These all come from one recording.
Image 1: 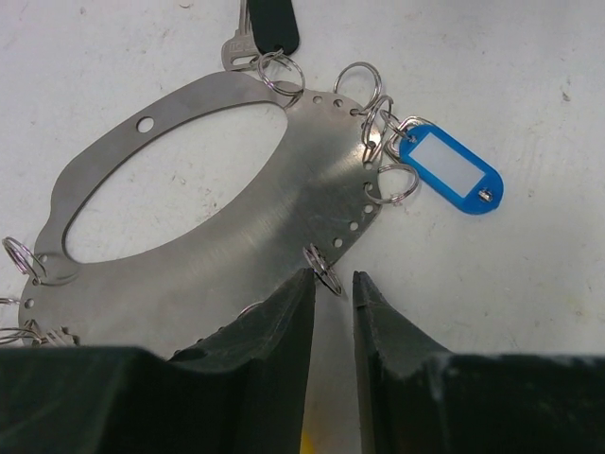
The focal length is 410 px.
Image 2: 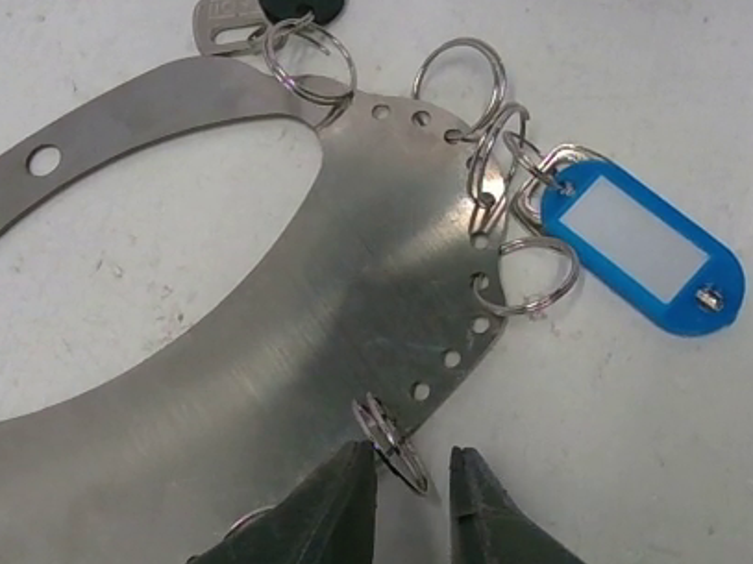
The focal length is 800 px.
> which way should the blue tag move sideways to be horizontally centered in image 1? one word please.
left
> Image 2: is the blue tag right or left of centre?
right
